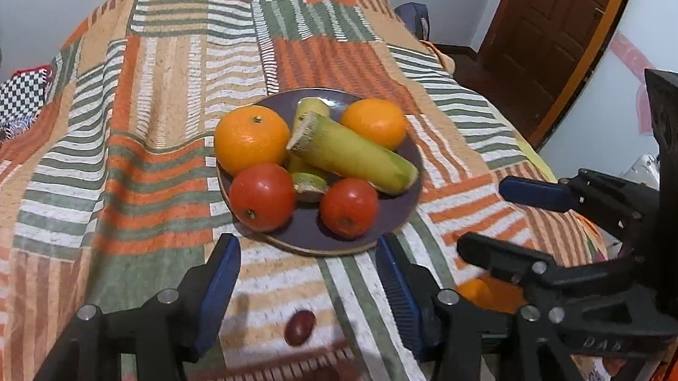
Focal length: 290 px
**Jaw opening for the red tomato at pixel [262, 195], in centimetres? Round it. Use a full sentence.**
The span of the red tomato at pixel [262, 195] from edge to edge is 5 cm.

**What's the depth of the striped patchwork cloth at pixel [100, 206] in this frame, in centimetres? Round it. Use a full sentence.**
From where the picture was taken, the striped patchwork cloth at pixel [100, 206] is about 19 cm away.

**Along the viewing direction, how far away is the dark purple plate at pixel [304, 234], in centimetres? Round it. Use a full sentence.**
The dark purple plate at pixel [304, 234] lies at roughly 22 cm from the camera.

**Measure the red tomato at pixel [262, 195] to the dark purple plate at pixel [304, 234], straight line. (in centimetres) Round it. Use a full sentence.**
A string stretched from the red tomato at pixel [262, 195] to the dark purple plate at pixel [304, 234] would measure 5 cm.

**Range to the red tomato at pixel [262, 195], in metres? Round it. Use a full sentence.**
The distance from the camera to the red tomato at pixel [262, 195] is 0.19 m.

